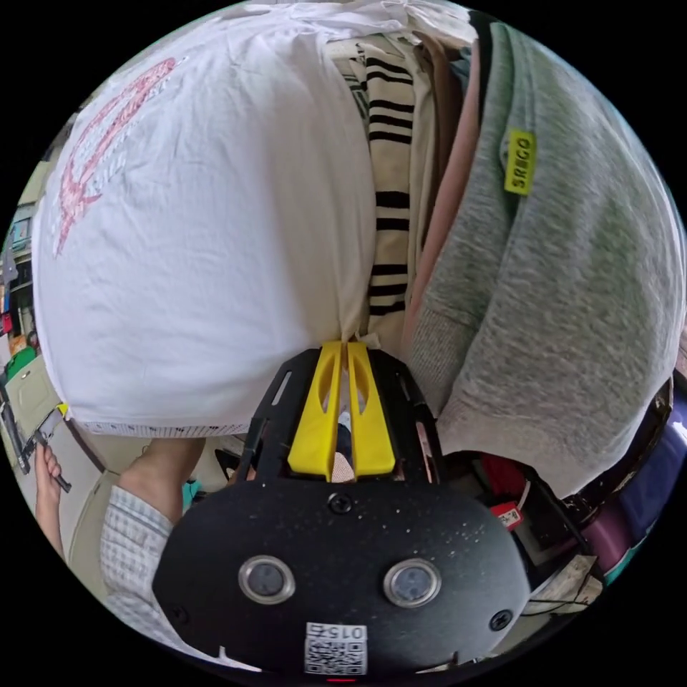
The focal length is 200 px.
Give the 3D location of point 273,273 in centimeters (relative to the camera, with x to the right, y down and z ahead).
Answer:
(-5.1, -5.5, 13.2)

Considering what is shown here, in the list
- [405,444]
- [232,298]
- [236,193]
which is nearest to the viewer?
[405,444]

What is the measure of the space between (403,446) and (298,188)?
15.6 cm

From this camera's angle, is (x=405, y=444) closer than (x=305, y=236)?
Yes

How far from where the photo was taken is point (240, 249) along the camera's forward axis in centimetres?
11.8

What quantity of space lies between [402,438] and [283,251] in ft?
0.437

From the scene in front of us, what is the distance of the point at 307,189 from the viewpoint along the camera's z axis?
4.27 inches

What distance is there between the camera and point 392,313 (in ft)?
0.534

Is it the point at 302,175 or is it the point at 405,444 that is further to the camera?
the point at 302,175

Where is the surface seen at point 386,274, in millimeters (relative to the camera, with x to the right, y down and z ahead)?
(33, -60, 152)

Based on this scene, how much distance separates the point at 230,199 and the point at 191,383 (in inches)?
6.04

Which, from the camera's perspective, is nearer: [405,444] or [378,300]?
[405,444]

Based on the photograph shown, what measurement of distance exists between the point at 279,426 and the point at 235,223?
12.8 centimetres

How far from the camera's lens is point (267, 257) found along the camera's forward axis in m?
0.126

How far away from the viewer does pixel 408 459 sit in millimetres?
60

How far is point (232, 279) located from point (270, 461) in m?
0.124

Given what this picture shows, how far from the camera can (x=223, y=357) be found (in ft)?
0.497

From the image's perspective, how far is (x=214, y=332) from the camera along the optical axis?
14.1cm

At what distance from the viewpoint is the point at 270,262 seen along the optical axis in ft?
0.422

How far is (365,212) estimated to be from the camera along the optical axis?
12.5cm

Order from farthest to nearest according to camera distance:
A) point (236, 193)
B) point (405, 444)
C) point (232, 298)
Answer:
point (232, 298) > point (236, 193) > point (405, 444)

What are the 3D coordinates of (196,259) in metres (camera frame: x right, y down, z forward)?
(-0.103, -0.064, 0.110)
